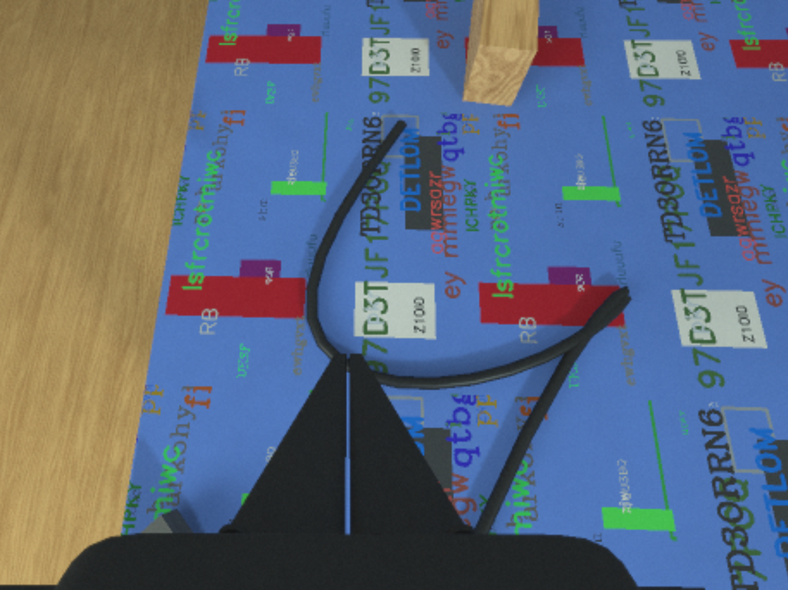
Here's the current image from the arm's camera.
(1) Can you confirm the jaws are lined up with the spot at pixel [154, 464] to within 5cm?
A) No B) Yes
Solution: A
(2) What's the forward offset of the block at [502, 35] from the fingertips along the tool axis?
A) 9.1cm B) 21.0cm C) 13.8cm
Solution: C
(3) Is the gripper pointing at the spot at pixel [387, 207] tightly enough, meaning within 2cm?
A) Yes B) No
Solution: B
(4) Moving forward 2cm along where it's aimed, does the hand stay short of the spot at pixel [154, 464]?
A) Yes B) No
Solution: A
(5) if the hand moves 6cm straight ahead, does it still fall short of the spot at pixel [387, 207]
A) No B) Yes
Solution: B
